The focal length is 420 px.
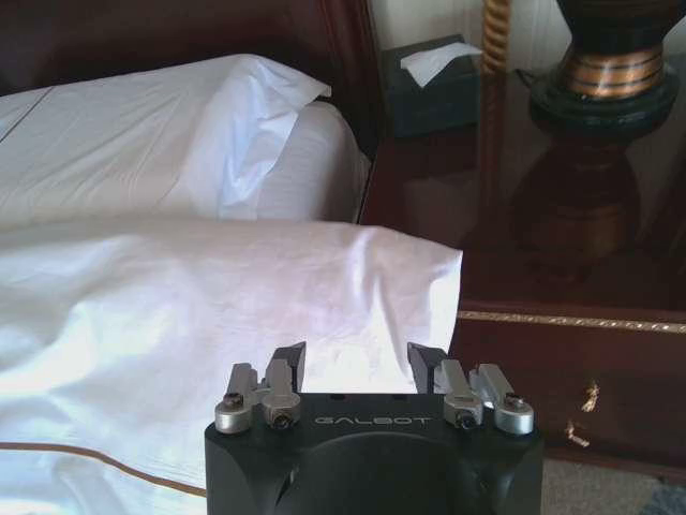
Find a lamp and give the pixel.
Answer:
(616, 64)

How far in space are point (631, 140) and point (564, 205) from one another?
0.519 feet

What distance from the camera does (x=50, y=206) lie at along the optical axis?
57.5 centimetres

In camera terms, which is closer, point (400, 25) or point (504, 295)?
point (504, 295)

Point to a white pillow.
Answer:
[162,129]

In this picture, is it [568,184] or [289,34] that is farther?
[289,34]

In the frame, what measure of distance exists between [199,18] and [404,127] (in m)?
0.435

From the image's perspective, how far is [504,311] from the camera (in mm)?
448

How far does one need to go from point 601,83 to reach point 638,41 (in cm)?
6.1

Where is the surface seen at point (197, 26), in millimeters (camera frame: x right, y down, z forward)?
(-262, -437, 776)

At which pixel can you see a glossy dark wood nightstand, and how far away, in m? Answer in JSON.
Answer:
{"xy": [557, 215], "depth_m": 0.501}

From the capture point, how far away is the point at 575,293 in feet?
1.412

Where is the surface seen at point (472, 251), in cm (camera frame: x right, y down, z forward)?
(15.7, -1.1, 49.3)

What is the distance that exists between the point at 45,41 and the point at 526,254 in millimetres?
1002

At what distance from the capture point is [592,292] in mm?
427

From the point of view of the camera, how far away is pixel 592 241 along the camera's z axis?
46.7cm

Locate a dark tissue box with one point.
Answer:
[434,81]

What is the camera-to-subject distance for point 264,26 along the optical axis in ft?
2.482

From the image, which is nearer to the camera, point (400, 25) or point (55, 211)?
point (55, 211)

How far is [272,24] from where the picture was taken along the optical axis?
0.752m

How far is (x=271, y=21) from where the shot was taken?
29.49 inches
